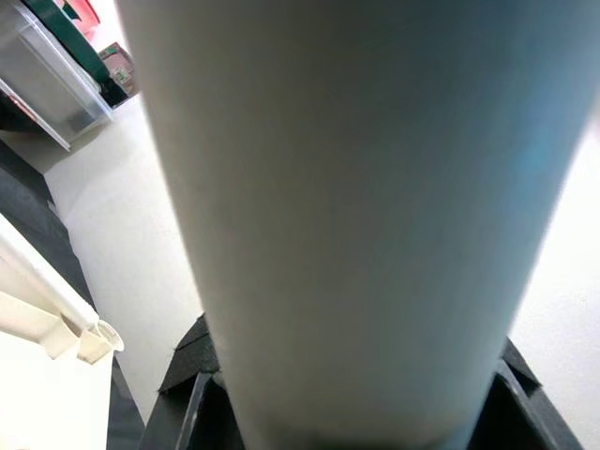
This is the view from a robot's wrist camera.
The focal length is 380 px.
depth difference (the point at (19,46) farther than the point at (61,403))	16.7 inches.
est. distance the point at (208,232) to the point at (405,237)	0.9 inches.
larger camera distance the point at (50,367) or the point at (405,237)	The point at (50,367).
